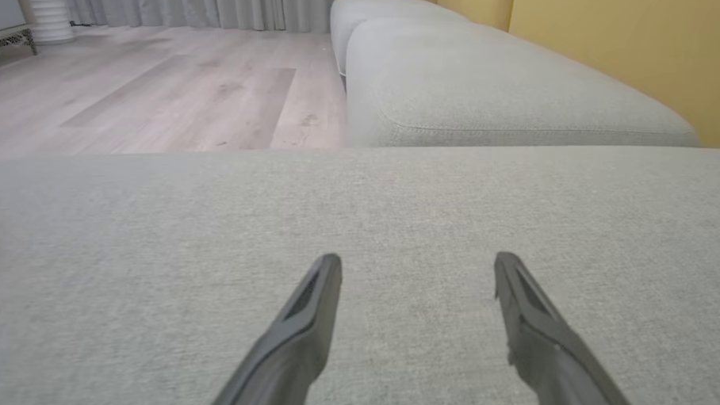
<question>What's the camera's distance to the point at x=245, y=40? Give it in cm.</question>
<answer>approximately 299.3 cm</answer>
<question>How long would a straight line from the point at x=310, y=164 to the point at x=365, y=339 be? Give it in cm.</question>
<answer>approximately 19.7 cm</answer>
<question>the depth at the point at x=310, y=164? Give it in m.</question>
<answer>approximately 0.332 m</answer>
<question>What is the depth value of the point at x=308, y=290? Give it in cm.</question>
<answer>approximately 9.5 cm</answer>
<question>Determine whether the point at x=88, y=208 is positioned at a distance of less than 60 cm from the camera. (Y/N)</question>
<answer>Y</answer>
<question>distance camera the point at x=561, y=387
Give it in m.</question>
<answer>approximately 0.062 m</answer>
